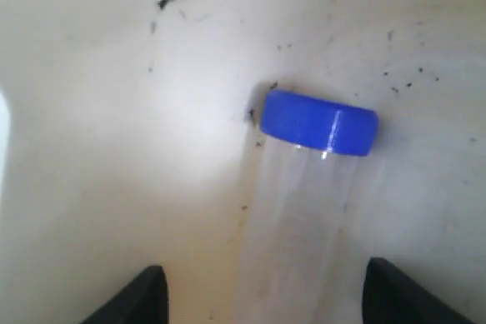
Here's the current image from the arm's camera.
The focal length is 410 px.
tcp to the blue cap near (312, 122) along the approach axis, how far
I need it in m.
0.009 metres.
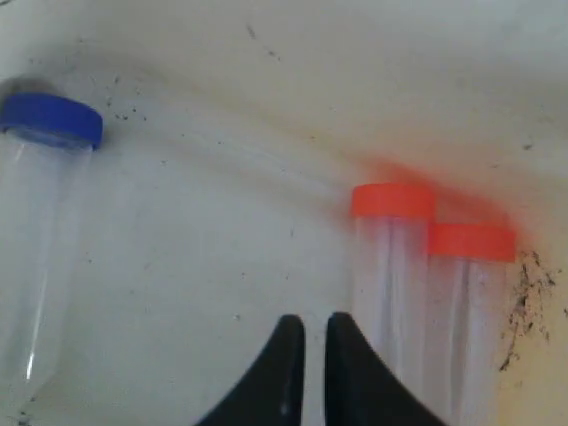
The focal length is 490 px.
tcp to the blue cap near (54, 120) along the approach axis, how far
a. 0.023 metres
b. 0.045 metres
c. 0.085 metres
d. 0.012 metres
c
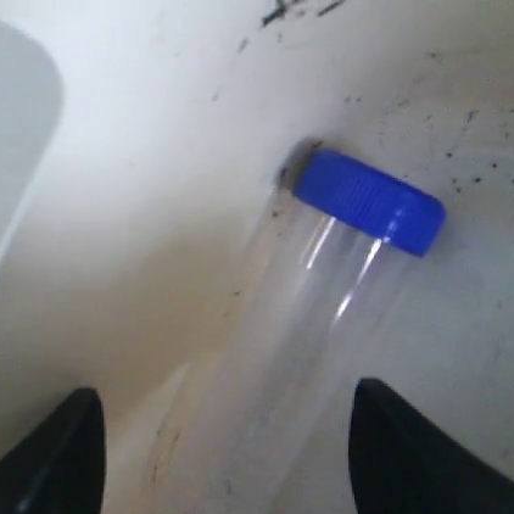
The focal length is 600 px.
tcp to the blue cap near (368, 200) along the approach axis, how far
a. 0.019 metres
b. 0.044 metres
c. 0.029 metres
c
